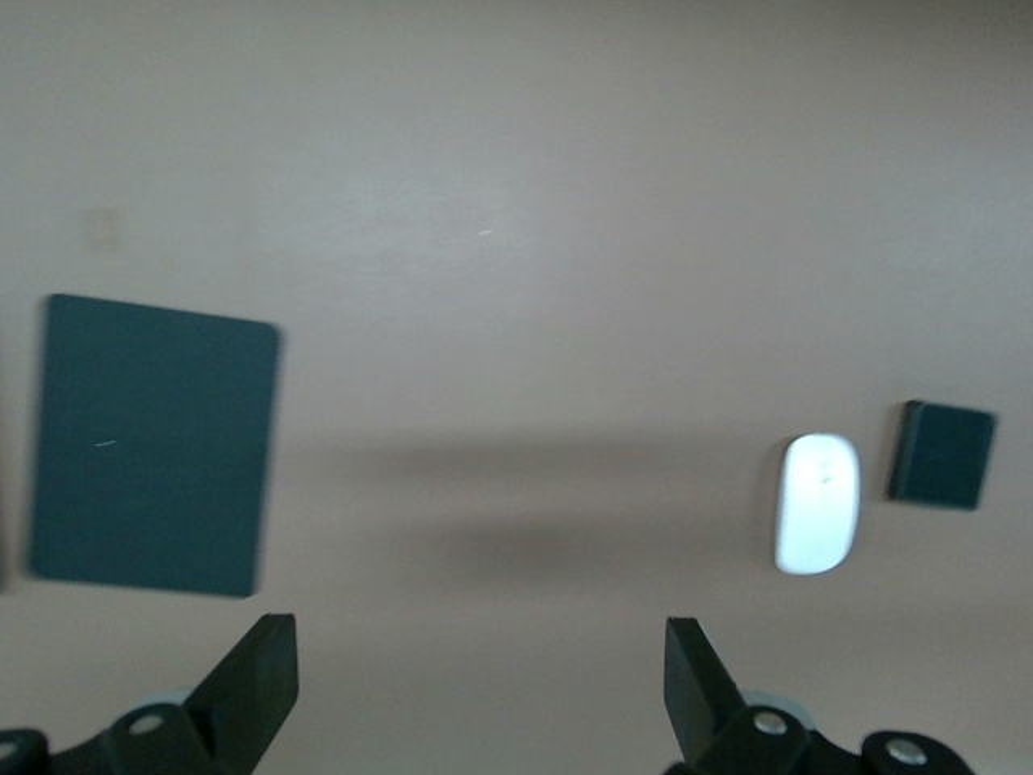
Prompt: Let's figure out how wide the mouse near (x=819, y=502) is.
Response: 6.5 centimetres

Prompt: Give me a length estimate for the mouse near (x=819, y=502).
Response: 11.5 centimetres

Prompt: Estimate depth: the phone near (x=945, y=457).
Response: 50.5 centimetres

